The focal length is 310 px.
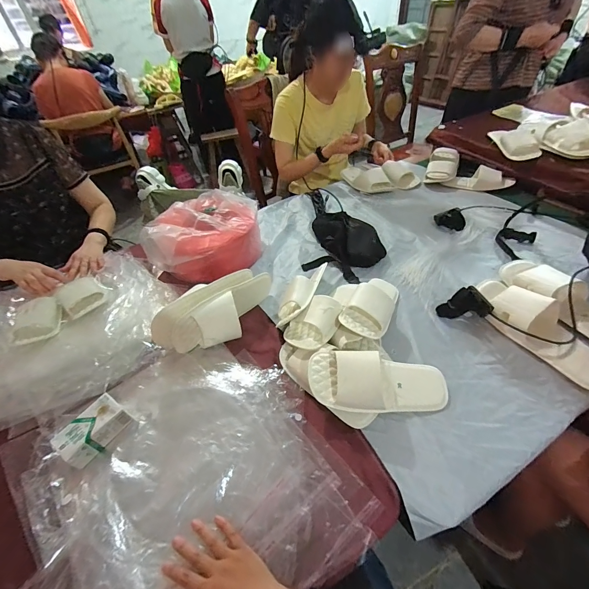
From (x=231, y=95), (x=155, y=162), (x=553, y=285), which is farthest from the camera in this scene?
(x=155, y=162)

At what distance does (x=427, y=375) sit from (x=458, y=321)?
0.604 feet

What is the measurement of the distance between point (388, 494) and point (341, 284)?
0.455 meters

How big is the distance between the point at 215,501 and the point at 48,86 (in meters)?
2.385

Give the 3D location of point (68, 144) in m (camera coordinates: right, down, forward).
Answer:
(-1.426, -0.949, 1.929)

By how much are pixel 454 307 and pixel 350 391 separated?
32.3 cm

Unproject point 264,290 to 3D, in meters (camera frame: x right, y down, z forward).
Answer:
(-0.074, -0.010, 0.752)

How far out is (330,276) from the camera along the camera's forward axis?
80.7 cm

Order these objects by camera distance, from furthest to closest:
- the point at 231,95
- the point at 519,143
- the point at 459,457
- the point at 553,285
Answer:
1. the point at 231,95
2. the point at 519,143
3. the point at 553,285
4. the point at 459,457

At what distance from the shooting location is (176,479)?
49.4 cm

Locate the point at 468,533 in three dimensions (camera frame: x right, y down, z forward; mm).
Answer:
(526, 720, 921)

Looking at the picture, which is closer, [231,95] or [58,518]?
[58,518]

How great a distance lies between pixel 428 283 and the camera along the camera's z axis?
75.5cm

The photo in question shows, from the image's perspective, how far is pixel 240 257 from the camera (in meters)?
0.844

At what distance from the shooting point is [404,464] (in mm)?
499

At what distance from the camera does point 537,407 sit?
53.2 cm

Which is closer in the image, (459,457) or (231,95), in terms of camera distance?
(459,457)

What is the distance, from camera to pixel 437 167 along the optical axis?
1050mm

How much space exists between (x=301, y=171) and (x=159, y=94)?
70.30 inches

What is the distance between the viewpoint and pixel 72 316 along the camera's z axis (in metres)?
0.721

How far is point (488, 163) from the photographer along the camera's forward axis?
1.055 metres

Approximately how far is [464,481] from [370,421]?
0.160 m

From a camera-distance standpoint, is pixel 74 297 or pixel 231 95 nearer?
pixel 74 297
